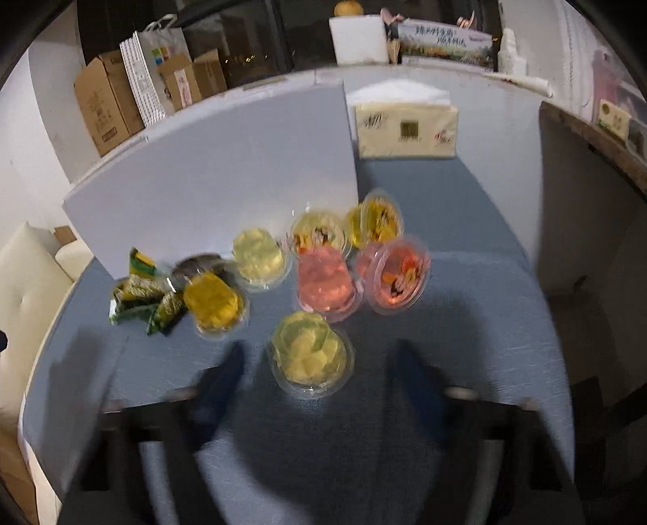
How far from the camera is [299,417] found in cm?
11.4

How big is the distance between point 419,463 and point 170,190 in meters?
0.232

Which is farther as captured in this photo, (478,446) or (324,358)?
(324,358)

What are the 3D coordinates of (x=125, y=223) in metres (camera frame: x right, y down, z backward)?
(-0.173, -0.050, -0.168)

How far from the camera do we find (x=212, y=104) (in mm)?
366

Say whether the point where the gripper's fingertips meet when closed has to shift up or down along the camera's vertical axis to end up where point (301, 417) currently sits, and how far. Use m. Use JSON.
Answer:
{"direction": "down", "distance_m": 0.035}

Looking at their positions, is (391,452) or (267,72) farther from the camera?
(267,72)

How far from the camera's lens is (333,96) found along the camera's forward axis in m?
0.119

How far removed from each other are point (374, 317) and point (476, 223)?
5.33 inches

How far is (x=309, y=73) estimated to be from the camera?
330 millimetres

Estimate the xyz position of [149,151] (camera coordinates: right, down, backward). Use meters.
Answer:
(-0.119, -0.090, -0.127)

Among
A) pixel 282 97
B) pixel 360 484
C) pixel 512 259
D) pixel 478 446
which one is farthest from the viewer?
pixel 512 259

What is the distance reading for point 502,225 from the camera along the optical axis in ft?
0.592

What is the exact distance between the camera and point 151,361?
0.483 feet

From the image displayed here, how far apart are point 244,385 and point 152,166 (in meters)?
0.163

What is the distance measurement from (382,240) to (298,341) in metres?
0.088

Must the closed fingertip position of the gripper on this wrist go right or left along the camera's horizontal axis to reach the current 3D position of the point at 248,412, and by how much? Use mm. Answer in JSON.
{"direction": "left", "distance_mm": 40}

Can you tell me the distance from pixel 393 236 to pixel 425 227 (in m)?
0.046

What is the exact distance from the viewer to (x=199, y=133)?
127 mm

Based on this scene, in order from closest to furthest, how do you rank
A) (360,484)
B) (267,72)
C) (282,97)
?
(360,484) < (282,97) < (267,72)

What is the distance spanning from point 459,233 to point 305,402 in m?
0.172

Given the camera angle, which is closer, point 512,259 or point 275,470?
point 275,470

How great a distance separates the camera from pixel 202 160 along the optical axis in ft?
0.466

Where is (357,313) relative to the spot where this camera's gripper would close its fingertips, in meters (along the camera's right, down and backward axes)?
(0.022, -0.015, -0.021)

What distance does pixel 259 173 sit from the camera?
15.6 cm

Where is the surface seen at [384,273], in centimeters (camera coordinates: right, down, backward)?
(3.5, -0.3, -12.9)

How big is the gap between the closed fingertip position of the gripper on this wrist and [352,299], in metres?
0.040
